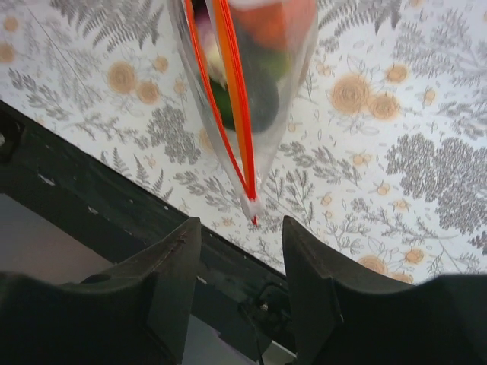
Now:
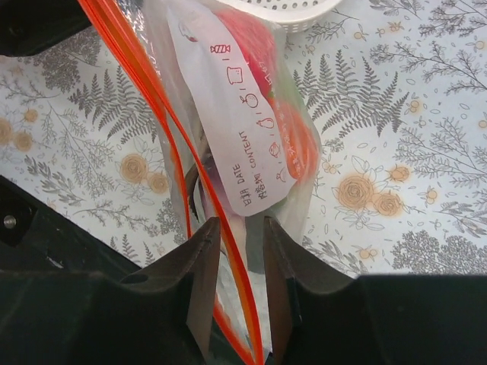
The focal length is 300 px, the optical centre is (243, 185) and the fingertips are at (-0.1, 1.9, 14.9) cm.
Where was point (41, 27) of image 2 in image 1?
out of view
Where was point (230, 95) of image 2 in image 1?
out of view
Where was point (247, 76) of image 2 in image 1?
out of view
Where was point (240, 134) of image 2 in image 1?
out of view
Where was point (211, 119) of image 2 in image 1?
out of view
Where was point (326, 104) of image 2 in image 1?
[322, 1]
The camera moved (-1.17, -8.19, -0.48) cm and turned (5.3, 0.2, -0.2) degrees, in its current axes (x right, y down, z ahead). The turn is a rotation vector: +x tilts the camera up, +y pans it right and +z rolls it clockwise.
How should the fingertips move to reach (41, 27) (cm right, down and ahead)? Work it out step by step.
In image 1: out of view, so can't triangulate
Estimated depth ~ 14.3 cm
Right of the camera ~ -9.8 cm
Down from the camera ~ -7.7 cm
From the fingertips = (right, down, depth) - fingertips = (-9.8, -7.7, 14.3) - (-0.1, 1.9, 14.9) = (-9.7, -9.6, -0.6) cm
Between the fingers? no
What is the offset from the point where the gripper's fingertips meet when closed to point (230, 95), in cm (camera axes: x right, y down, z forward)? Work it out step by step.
In image 1: out of view, so can't triangulate
Estimated depth ~ 14.9 cm
Right of the camera = (x - centre x) * depth / focal length = (230 - 243) * 14.9 / 300 = -0.6 cm
Down from the camera = (y - centre y) * depth / focal length = (95 - 185) * 14.9 / 300 = -4.5 cm
From the fingertips = (right, down, depth) - fingertips = (-0.6, -4.5, 14.9) - (-0.1, 1.9, 14.9) = (-0.5, -6.4, 0.0) cm
Between the fingers? no
